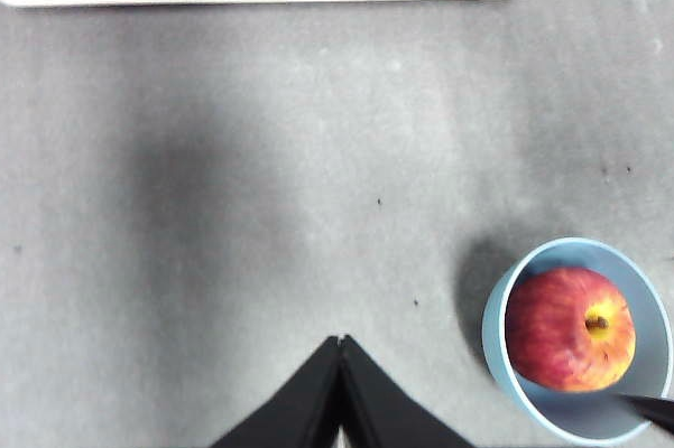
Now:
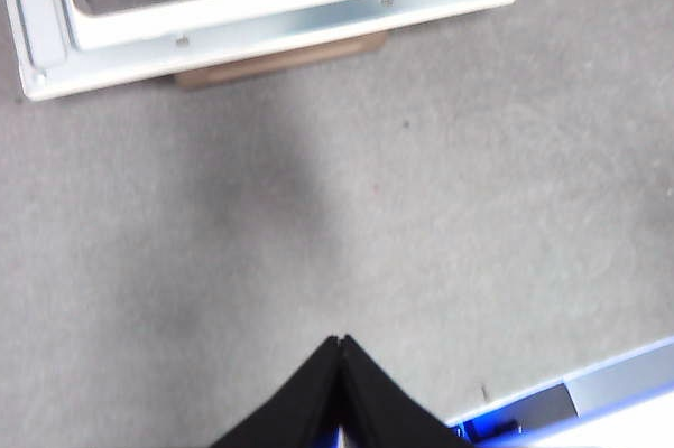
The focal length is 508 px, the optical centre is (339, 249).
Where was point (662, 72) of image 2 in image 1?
[650, 267]
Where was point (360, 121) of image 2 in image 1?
[372, 297]
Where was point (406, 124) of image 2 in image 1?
[415, 304]
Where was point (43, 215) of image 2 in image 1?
[33, 386]
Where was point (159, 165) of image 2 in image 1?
[165, 334]
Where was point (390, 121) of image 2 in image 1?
[401, 299]
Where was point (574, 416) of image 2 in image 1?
out of view
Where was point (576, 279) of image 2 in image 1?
out of view
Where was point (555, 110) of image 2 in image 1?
hidden
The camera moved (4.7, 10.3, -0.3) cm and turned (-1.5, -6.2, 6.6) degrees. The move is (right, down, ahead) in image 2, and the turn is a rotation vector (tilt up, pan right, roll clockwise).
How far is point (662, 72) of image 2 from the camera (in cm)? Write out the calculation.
Match in image 1: (650, 267)
Lens distortion: small
With the camera's turn undone = (650, 267) rotated by (1.5, 6.2, -6.6) degrees = (731, 213)
Shift in y = 213 − 72 = 141 px
Pixels from centre = 213 − 249 = -36 px
Depth = (focal length × move down − pixels from centre × move ahead) / shift = (508 × 10.3 − (-36) × (-0.3)) / 141 = (5232.4 − 10.8) / 141 = 5221.6 / 141 = 37.0 cm
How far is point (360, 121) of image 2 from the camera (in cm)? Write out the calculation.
Match in image 1: (372, 297)
Lens distortion: small
With the camera's turn undone = (372, 297) rotated by (1.5, 6.2, -6.6) degrees = (432, 277)
Shift in y = 277 − 121 = 156 px
Pixels from centre = 277 − 249 = 28 px
Depth = (focal length × move down − pixels from centre × move ahead) / shift = (508 × 10.3 − 28 × (-0.3)) / 156 = (5232.4 − (-8.4)) / 156 = 5240.8 / 156 = 33.6 cm
